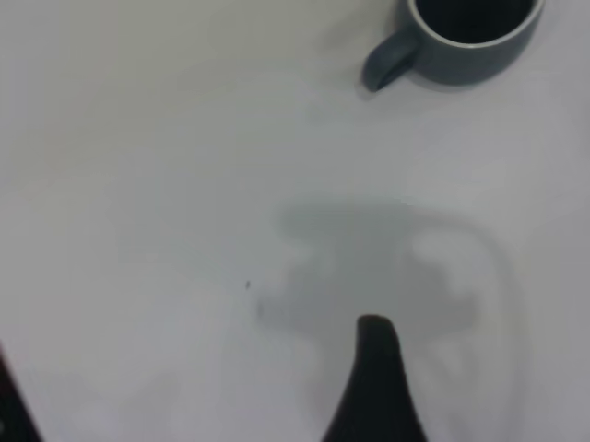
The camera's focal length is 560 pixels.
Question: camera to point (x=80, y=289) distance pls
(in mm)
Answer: 467 mm

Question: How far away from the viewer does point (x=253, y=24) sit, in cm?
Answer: 44.1 cm

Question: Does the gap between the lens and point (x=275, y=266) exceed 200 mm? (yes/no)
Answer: yes

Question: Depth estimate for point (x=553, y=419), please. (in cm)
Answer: 40.7 cm

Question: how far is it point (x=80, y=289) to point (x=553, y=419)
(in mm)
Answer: 376 mm

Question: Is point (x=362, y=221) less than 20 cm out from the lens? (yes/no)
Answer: no

